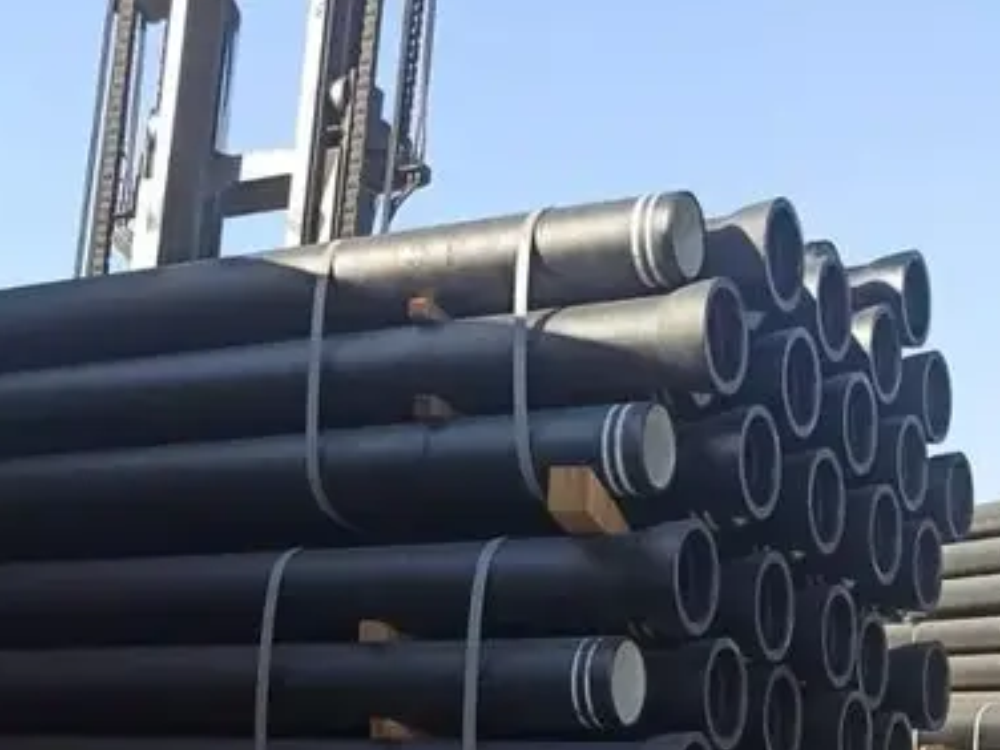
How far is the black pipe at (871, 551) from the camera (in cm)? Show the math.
Edge pixels: (886, 484), (867, 601)
Actual size: about 33.2 cm
Size in the image = sqrt((886 - 867)^2 + (601 - 484)^2) = 119 px
Focal length: about 2430 px
Depth = focal length * actual size / size in the image = 2430 * 33.2 / 119 = 677.9 cm
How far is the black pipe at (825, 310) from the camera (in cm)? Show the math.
Edge pixels: (821, 241), (837, 364)
Actual size: about 32.0 cm
Size in the image = sqrt((837 - 821)^2 + (364 - 241)^2) = 124 px
Depth = focal length * actual size / size in the image = 2430 * 32.0 / 124 = 627.1 cm
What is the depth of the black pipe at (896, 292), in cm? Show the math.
Edge pixels: (907, 251), (907, 348)
Actual size: about 27.1 cm
Size in the image = 348 - 251 = 97 px
Depth = focal length * actual size / size in the image = 2430 * 27.1 / 97 = 678.9 cm
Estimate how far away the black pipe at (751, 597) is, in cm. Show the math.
Edge pixels: (756, 544), (756, 661)
Actual size: about 29.6 cm
Size in the image = 661 - 544 = 117 px
Depth = focal length * actual size / size in the image = 2430 * 29.6 / 117 = 614.8 cm
